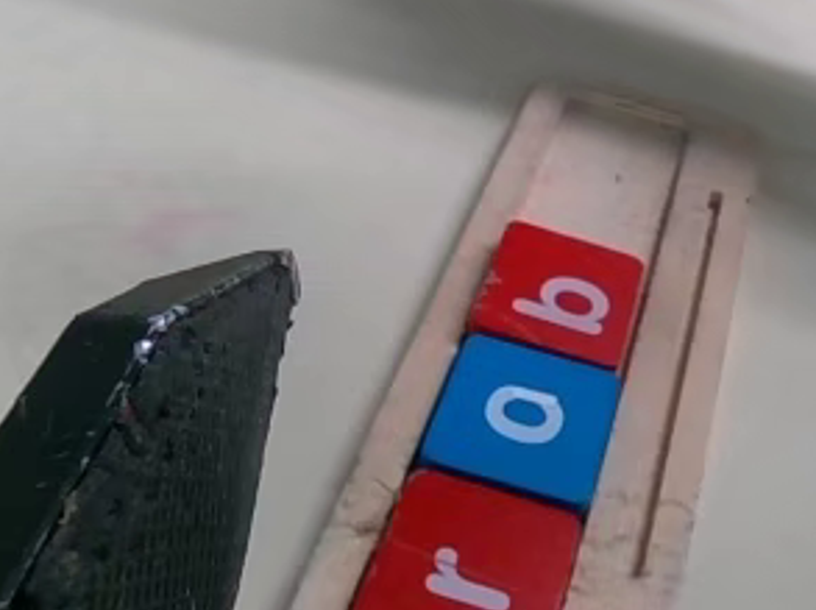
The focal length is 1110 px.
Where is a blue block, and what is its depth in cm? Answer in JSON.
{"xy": [524, 416], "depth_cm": 20.9}
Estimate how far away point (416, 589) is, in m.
0.179
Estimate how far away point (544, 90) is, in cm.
30.0
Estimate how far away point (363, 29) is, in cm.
31.1
